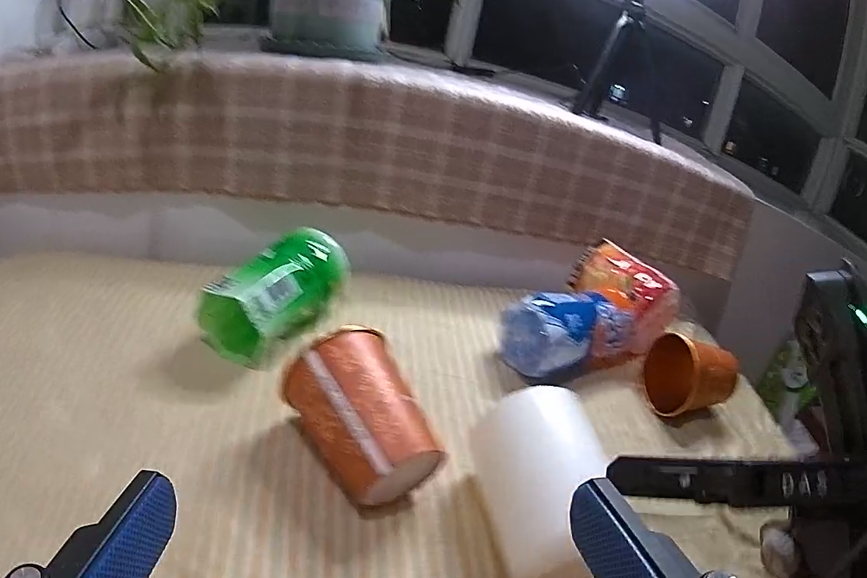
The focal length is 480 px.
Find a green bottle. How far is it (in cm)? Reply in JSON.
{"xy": [290, 281], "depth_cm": 33.8}
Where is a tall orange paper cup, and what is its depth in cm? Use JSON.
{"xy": [679, 376], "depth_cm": 37.3}
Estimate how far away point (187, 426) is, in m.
0.281
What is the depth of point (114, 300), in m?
0.373
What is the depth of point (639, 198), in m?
0.453
